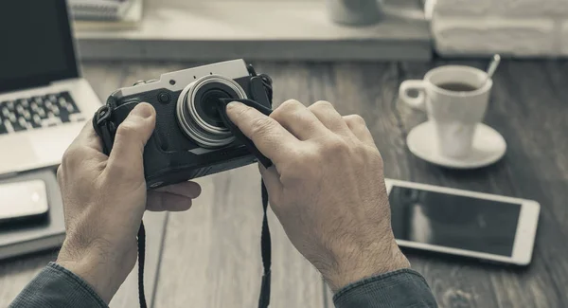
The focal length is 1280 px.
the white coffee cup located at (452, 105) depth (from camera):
52.0 in
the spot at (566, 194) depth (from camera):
51.6 in
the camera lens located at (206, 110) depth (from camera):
41.1 in
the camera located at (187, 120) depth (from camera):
41.1 in
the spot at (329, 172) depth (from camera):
39.0 in
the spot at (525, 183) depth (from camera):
52.2 in
